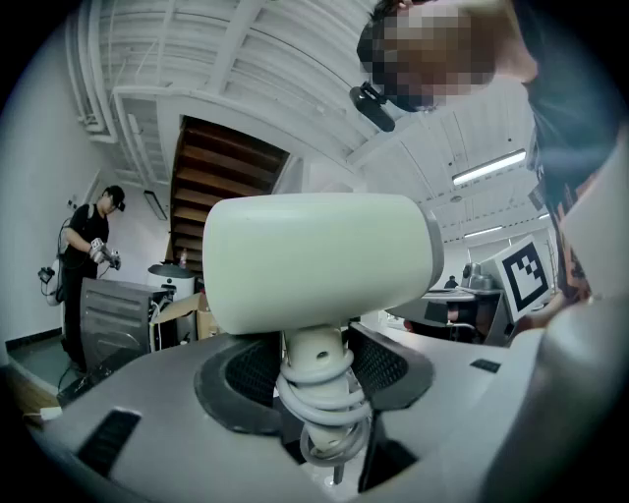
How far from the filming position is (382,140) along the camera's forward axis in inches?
53.01

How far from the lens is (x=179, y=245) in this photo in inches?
72.07

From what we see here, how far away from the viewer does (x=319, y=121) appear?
1.30 meters

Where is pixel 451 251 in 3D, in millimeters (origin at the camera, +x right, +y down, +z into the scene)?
(5241, 67, 4558)

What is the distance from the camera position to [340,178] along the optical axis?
1851 millimetres

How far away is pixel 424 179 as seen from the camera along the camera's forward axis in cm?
199.7

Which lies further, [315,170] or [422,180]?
[422,180]

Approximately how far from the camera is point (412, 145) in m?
1.47

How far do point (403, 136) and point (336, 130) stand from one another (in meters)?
0.74

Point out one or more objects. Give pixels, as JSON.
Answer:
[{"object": "white cord", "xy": [321, 417]}]

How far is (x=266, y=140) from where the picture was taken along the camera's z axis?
4.236 ft

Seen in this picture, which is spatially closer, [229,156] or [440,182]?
[229,156]

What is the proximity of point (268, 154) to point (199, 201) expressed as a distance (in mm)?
1069

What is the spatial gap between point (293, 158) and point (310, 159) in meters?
0.45

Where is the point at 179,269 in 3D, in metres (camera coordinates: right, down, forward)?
(-1.412, 0.201, 1.209)

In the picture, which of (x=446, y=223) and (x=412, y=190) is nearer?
(x=412, y=190)

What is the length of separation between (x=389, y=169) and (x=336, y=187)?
871 millimetres

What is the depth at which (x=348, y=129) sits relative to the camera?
4.547ft
